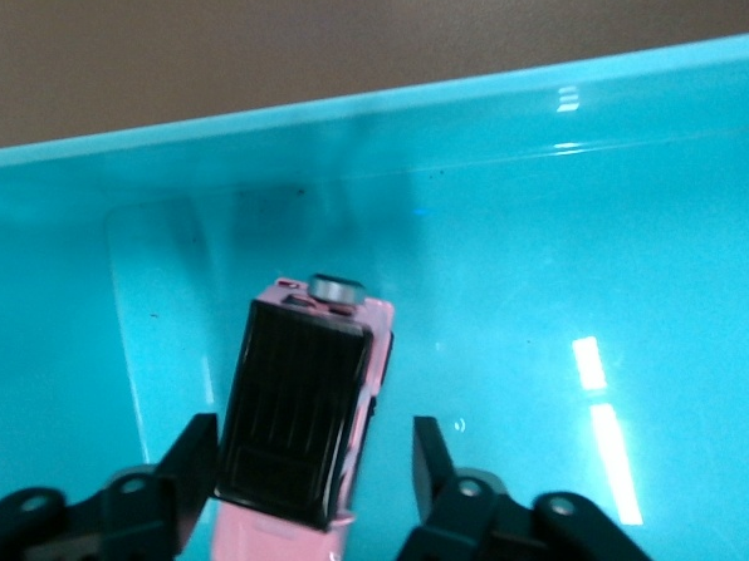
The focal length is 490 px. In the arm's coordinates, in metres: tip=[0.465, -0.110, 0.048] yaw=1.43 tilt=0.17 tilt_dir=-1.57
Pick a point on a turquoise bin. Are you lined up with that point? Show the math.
Turquoise bin: pixel (546, 219)
Where the gripper would land: (317, 438)
Gap right in the picture ≈ 0.082 m
Gap up in the picture ≈ 0.071 m
Picture right, in the arm's axes = (cos(yaw), sin(yaw)) = (cos(1.43), sin(1.43)) = (0.140, 0.990)
Picture up, in the arm's axes = (-sin(yaw), cos(yaw)) = (-0.990, 0.140)
Move = gap right · picture right + gap up · picture up = 0.082 · (0.140, 0.990) + 0.071 · (-0.990, 0.140) = (-0.059, 0.091) m
Target = tip + move = (0.465, -0.110) + (-0.059, 0.091) = (0.406, -0.019) m
Length of the move = √((-0.059)² + 0.091²) = 0.108 m
Lined up (within 0.02 m)? 0.108 ≥ 0.02, so no
